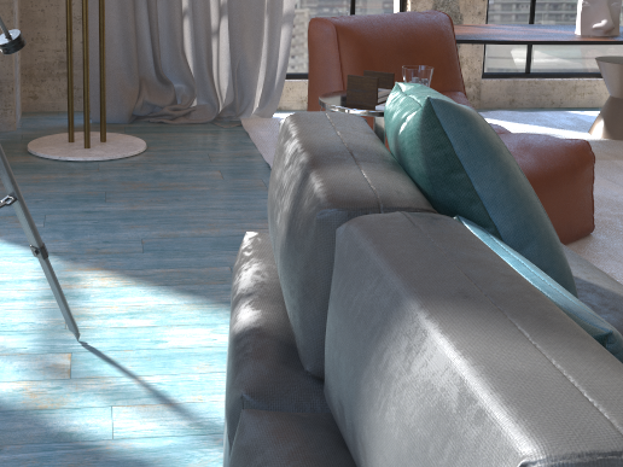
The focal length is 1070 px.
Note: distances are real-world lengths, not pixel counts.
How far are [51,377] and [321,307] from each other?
43.4 inches

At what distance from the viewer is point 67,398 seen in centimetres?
256

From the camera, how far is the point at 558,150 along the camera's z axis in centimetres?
379

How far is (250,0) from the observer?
559 cm

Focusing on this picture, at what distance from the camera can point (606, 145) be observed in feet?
17.8

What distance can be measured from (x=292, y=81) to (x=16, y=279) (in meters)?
3.08

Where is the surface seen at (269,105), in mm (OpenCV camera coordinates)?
(-230, -708, 5887)

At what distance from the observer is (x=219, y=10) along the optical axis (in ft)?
18.5

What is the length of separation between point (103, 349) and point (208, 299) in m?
0.46

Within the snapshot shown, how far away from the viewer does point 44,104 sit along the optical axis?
19.2ft

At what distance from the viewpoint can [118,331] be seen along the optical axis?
296 cm

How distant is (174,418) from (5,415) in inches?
15.3

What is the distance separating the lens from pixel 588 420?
41.2 inches

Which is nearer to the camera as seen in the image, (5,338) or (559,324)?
(559,324)

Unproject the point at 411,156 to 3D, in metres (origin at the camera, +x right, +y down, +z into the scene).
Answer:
(0.18, -0.14, 1.99)

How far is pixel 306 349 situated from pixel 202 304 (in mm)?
1348

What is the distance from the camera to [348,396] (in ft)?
4.90

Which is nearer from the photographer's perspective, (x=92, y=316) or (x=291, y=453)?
(x=291, y=453)

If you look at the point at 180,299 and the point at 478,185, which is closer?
the point at 478,185

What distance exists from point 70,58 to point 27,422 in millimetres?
2837

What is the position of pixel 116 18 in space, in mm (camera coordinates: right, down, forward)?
(-1035, -1140, 5576)

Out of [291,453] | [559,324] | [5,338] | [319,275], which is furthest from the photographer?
[5,338]

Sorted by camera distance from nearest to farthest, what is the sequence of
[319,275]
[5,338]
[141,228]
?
[319,275], [5,338], [141,228]
